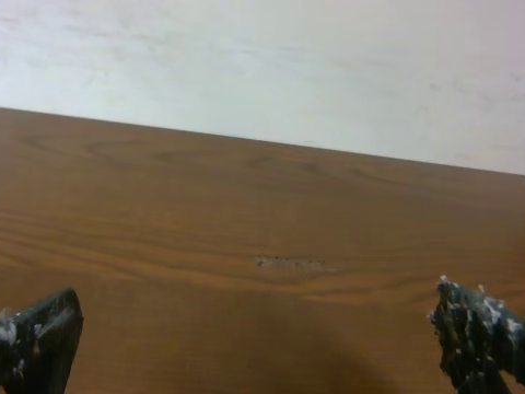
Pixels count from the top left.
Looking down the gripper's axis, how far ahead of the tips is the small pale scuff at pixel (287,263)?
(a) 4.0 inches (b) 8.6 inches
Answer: (b) 8.6 inches
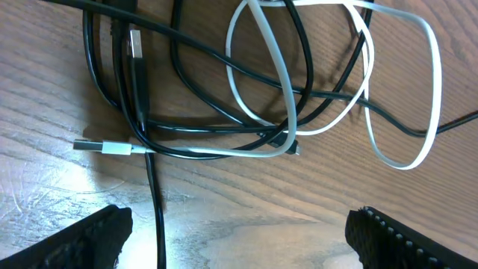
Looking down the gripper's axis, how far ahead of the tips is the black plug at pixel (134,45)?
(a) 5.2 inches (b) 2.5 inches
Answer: (b) 2.5 inches
